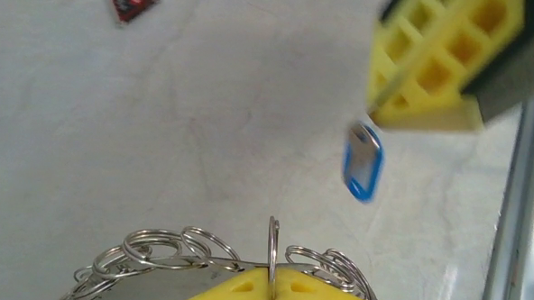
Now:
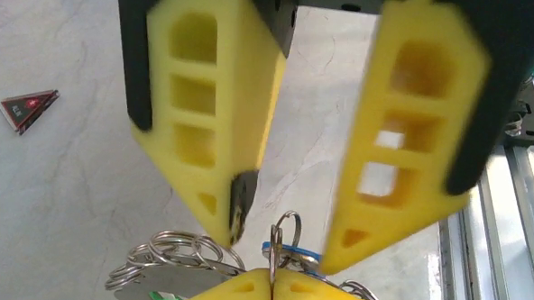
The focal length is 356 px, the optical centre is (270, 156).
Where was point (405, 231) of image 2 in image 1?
moved
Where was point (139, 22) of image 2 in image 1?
moved
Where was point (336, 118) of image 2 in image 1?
hidden
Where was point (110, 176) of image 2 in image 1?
[195, 87]
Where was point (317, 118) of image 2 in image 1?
hidden
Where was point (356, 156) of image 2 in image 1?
moved
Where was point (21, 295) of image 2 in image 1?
[102, 167]
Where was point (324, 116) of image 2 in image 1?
hidden
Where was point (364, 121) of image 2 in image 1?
moved
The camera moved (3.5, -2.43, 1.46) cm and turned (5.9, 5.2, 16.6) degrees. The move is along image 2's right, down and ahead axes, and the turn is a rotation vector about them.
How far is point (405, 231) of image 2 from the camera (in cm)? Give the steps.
Same point in image 1: it moved, so can't triangulate
Depth by eye ≈ 7.3 cm
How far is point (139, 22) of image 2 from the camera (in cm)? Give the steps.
Same point in image 1: it moved, so can't triangulate
Depth by eye ≈ 7.1 cm
